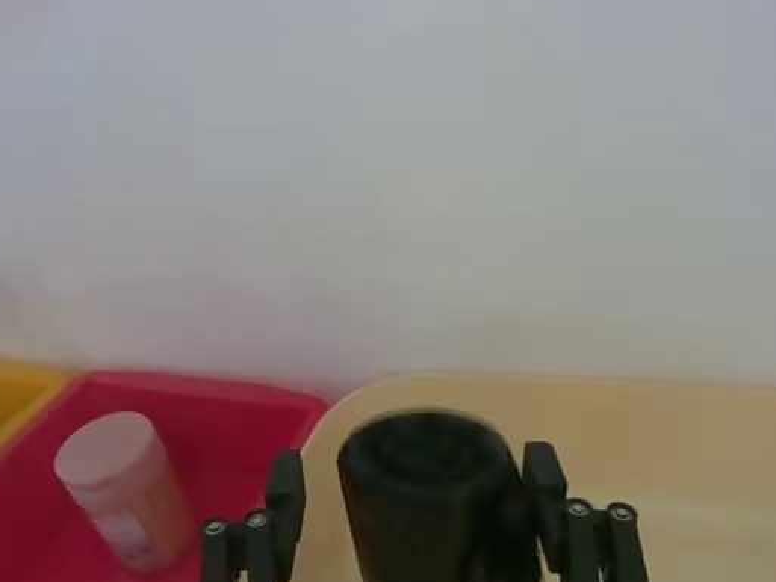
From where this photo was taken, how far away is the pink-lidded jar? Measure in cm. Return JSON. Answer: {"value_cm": 29.0}
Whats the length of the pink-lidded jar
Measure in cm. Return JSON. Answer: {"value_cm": 9.0}
